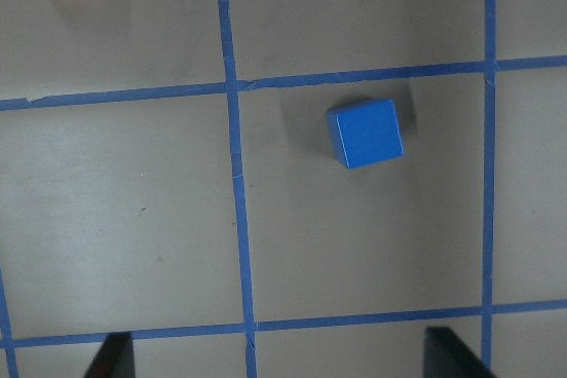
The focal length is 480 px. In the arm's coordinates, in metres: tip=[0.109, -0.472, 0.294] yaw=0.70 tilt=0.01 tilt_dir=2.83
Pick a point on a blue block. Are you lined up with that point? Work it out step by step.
Blue block: pixel (365, 131)
Spot straight below the gripper: (256, 198)
Gap right in the image ~ 0.090 m
Gap up in the image ~ 0.062 m
Image right, in the arm's axes = (cos(yaw), sin(yaw)) = (cos(0.70), sin(0.70)) = (0.765, 0.644)
Image up, in the arm's axes = (-sin(yaw), cos(yaw)) = (-0.644, 0.765)
Move = gap right * image right + gap up * image up = 0.090 * (0.765, 0.644) + 0.062 * (-0.644, 0.765) = (0.029, 0.105) m
New position = tip + move = (0.109, -0.472) + (0.029, 0.105) = (0.138, -0.367) m
Length of the move = sqrt(0.029**2 + 0.105**2) = 0.109 m
Lined up (within 0.02 m)? 0.109 >= 0.02, so no
